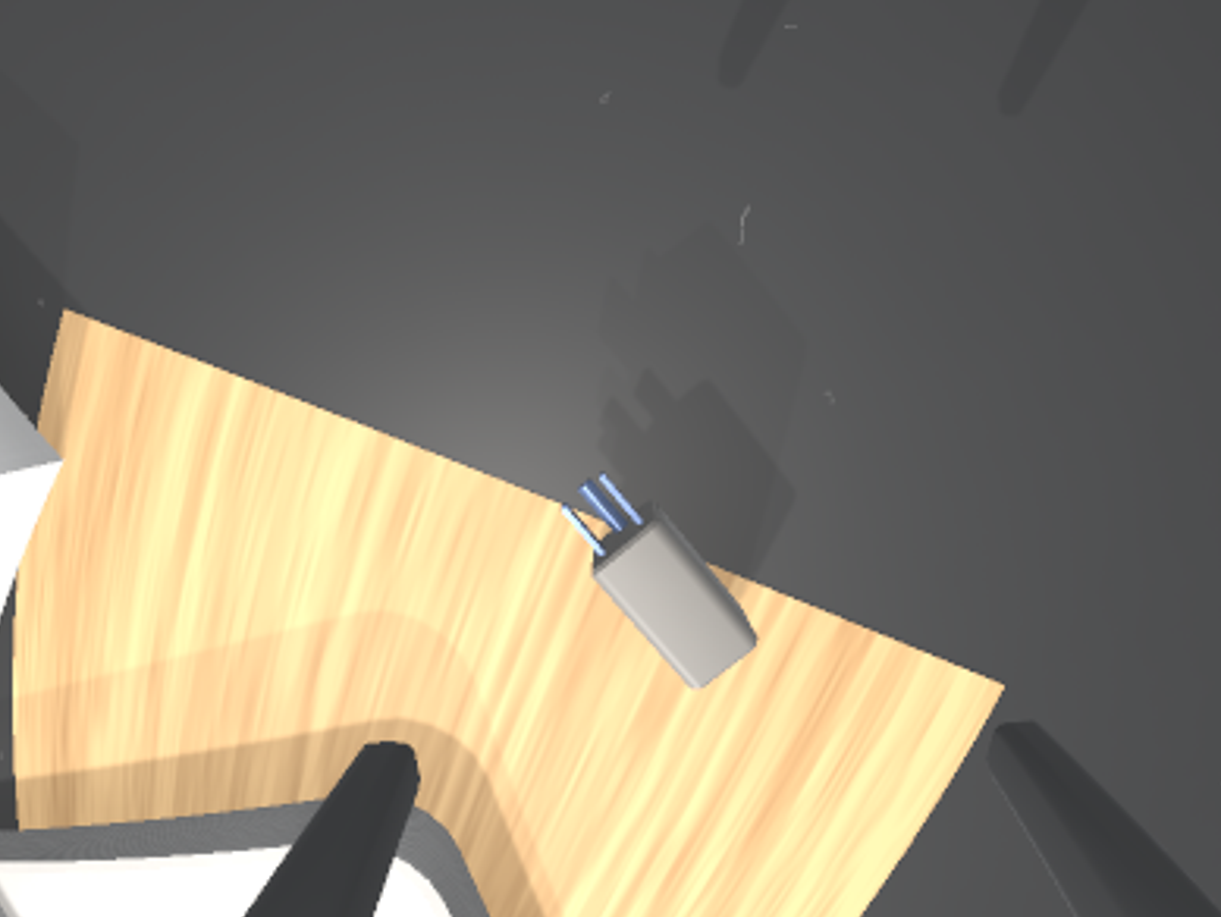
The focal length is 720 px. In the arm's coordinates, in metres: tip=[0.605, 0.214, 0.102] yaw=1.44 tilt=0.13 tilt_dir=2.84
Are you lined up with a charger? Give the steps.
Charger: at (663, 588)
Spot straight below the gripper: (666, 575)
Gap right in the image ≈ -0.001 m
Gap up in the image ≈ -0.003 m
Image right, in the arm's axes = (cos(yaw), sin(yaw)) = (cos(1.44), sin(1.44)) = (0.130, 0.991)
Image up, in the arm's axes = (-sin(yaw), cos(yaw)) = (-0.991, 0.130)
Move = gap right × image right + gap up × image up = -0.001 × (0.130, 0.991) + (-0.003) × (-0.991, 0.130) = (0.003, -0.001) m
Target = tip + move = (0.605, 0.214) + (0.003, -0.001) = (0.608, 0.213) m
Distance to move = √(0.003² + (-0.001)²) = 0.003 m
Lined up (within 0.02 m)? 0.003 < 0.02, so yes
